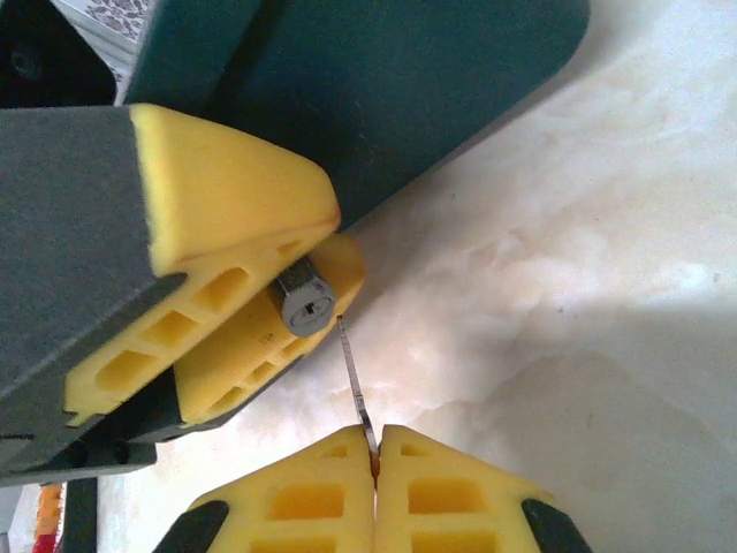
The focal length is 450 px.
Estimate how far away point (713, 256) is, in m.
0.08
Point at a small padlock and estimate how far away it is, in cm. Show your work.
Location: (305, 303)
Endpoints: (282, 315), (327, 283)
Size in pixels = sqrt((327 - 282)**2 + (315 - 283)**2) = 55 px
Real size ~ 1.3 cm
Depth = focal length * real size / size in pixels = 450 * 1.3 / 55 = 10.6 cm
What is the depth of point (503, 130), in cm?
12.6
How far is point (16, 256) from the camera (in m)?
0.07
